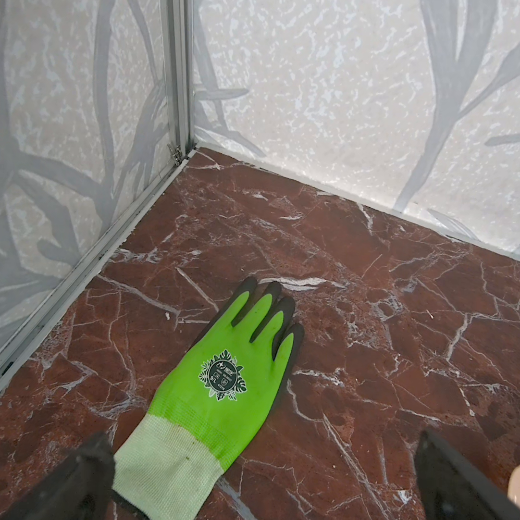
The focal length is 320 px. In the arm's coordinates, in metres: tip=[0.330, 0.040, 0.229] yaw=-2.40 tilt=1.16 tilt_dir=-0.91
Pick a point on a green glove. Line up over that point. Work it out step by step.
Green glove: pixel (212, 402)
Spot straight below the gripper: (216, 518)
Error right in the picture ≈ -0.010 m
Error up in the picture ≈ 0.081 m
Picture right, in the arm's axes = (cos(yaw), sin(yaw)) = (cos(-2.40), sin(-2.40)) = (-0.737, -0.675)
Picture up, in the arm's axes = (-sin(yaw), cos(yaw)) = (0.675, -0.737)
Move = error right × picture right + error up × picture up = -0.010 × (-0.737, -0.675) + 0.081 × (0.675, -0.737) = (0.062, -0.053) m
New position = tip + move = (0.330, 0.040) + (0.062, -0.053) = (0.392, -0.013) m
Length of the move = √(0.062² + (-0.053)²) = 0.082 m
Lined up to begin with (within 0.02 m)? 0.082 ≥ 0.02, so no
